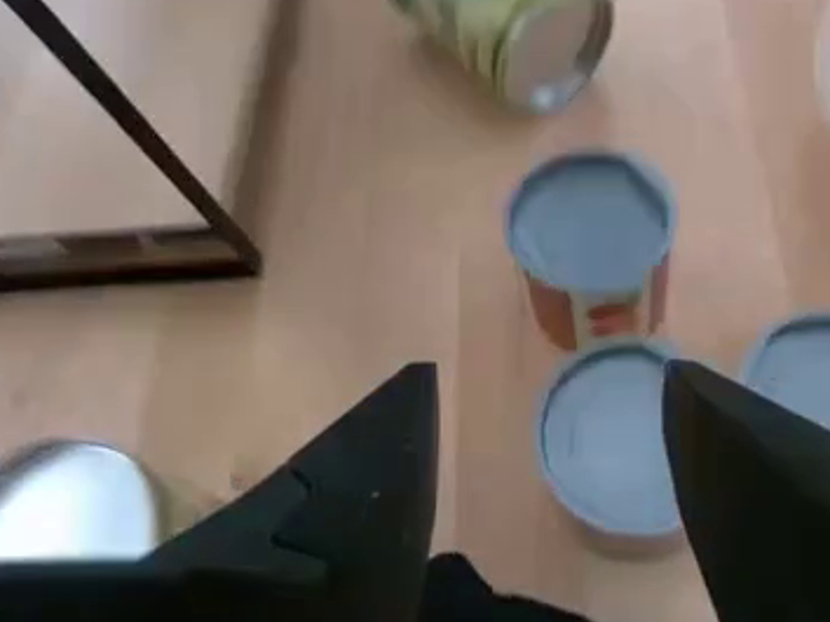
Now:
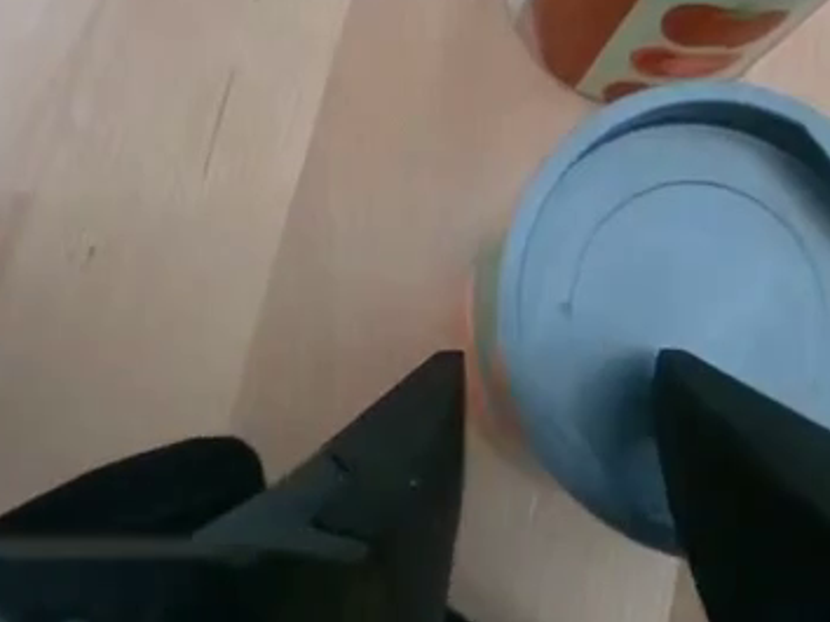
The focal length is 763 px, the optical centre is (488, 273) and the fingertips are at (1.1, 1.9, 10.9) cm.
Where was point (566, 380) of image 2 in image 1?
[584, 488]
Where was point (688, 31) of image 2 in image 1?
[601, 316]
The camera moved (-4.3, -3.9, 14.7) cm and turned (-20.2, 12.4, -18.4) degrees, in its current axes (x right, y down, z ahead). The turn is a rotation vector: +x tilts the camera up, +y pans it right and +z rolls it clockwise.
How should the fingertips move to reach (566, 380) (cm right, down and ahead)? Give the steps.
In image 1: (584, 488)
Lens distortion: small
Corrected for the turn = (584, 488) rotated by (20.2, -12.4, 18.4) degrees = (391, 209)
Disparity in x = 391 - 566 = -175 px
Pixels from centre = 391 - 488 = -97 px
Depth = (focal length * move right - pixels from centre * move ahead) / disparity = (763 * (-4.3) - (-97) * 14.7) / (-175) = (-3280.9 - (-1425.9)) / (-175) = -1855 / (-175) = 10.6 cm
Right of the camera = (x - centre x) * depth / focal length = (566 - 488) * 10.6 / 763 = 1.1 cm
Down from the camera = (y - centre y) * depth / focal length = (380 - 273) * 10.6 / 763 = 1.5 cm
Offset = (right, down, depth) - fingertips = (1.1, 1.5, 10.6) - (1.1, 1.9, 10.9) = (0.0, -0.4, -0.3) cm
Is that point where the fingertips would close? yes
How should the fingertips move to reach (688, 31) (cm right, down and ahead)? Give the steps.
In image 1: (601, 316)
Lens distortion: small
Corrected for the turn = (601, 316) rotated by (20.2, -12.4, 18.4) degrees = (462, 53)
Disparity in x = 462 - 688 = -226 px
Pixels from centre = 462 - 488 = -26 px
Depth = (focal length * move right - pixels from centre * move ahead) / disparity = (763 * (-4.3) - (-26) * 14.7) / (-226) = (-3280.9 - (-382.2)) / (-226) = -2898.7 / (-226) = 12.8 cm
Right of the camera = (x - centre x) * depth / focal length = (688 - 488) * 12.8 / 763 = 3.4 cm
Down from the camera = (y - centre y) * depth / focal length = (31 - 273) * 12.8 / 763 = -4.1 cm
Offset = (right, down, depth) - fingertips = (3.4, -4.1, 12.8) - (1.1, 1.9, 10.9) = (2.3, -6.0, 1.9) cm
Is that point where the fingertips would close? no
